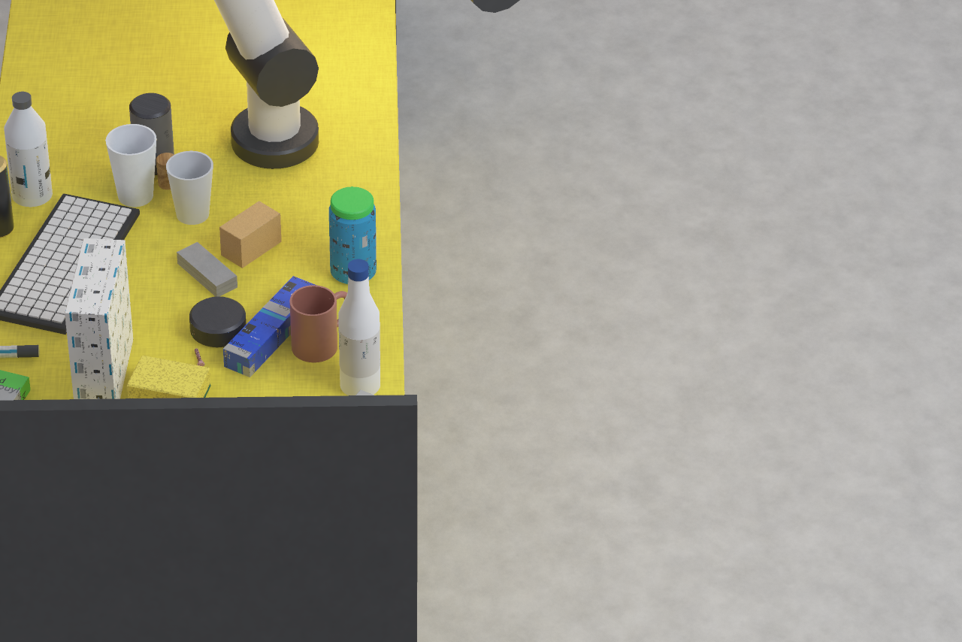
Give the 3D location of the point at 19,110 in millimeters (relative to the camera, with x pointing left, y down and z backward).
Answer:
(717, -326, -4610)

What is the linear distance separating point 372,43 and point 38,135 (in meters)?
0.682

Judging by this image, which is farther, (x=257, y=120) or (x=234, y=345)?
(x=257, y=120)

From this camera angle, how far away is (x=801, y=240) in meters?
5.961

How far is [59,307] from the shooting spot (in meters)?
4.506

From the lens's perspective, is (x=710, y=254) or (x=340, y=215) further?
(x=710, y=254)

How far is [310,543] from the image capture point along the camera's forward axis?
3962 mm

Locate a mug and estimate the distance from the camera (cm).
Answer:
(314,322), 439.5 cm

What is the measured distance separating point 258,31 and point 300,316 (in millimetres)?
510

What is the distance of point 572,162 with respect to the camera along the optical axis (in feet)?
20.136

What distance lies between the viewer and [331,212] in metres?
4.512

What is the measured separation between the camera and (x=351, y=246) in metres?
4.524

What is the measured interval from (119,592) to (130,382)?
1.447 feet

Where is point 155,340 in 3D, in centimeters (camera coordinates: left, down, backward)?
(49.0, 3.0, -447.8)

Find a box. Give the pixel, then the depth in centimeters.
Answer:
(99, 320), 423.2 centimeters

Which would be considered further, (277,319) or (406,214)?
(406,214)

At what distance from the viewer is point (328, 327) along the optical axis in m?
4.413

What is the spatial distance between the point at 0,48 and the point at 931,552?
236.5cm

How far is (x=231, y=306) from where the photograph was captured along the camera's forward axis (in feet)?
14.720
